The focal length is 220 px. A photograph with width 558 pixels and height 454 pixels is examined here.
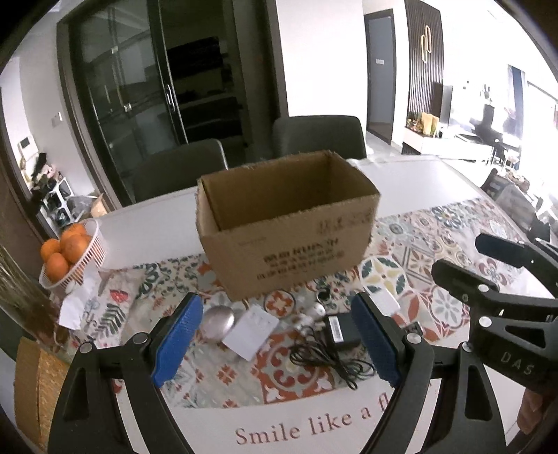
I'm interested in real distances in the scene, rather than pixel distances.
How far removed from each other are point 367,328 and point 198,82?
2966mm

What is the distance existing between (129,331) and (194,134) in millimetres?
2857

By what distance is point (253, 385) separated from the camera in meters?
0.233

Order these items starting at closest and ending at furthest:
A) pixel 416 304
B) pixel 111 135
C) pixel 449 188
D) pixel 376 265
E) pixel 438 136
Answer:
pixel 416 304
pixel 376 265
pixel 449 188
pixel 111 135
pixel 438 136

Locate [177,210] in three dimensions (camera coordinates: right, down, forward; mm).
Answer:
(-271, -73, 540)

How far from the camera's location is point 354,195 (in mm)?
320

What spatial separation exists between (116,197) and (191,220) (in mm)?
1525

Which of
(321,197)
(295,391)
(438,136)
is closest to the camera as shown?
(295,391)

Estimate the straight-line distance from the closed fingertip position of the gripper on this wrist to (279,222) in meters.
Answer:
0.114

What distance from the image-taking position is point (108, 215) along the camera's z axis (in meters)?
0.593

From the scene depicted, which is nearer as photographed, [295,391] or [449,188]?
[295,391]

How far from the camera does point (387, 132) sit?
2654 mm

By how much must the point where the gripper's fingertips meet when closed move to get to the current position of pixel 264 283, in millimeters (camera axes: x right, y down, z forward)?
(-18, 32, 178)

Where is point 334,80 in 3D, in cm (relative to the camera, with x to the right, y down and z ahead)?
(38.1, -103.7, 110.4)

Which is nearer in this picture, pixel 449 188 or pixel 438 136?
pixel 449 188

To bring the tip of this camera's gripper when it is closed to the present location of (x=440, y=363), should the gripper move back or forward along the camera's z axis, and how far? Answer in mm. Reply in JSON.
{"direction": "back", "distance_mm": 76}

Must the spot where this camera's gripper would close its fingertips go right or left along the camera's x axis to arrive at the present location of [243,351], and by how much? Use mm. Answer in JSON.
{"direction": "left", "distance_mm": 44}

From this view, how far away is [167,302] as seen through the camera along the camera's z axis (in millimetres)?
336

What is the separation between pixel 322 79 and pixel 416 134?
5.210 feet

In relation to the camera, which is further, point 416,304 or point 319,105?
point 319,105

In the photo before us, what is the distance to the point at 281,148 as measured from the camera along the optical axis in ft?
2.542

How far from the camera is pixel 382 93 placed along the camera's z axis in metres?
2.458

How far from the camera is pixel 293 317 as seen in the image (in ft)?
0.990

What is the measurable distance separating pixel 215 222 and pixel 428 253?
41.8cm

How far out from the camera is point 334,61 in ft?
3.301

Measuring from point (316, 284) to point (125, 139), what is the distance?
167.9 centimetres

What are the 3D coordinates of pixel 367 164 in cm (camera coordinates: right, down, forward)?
(29.5, -23.7, 62.3)
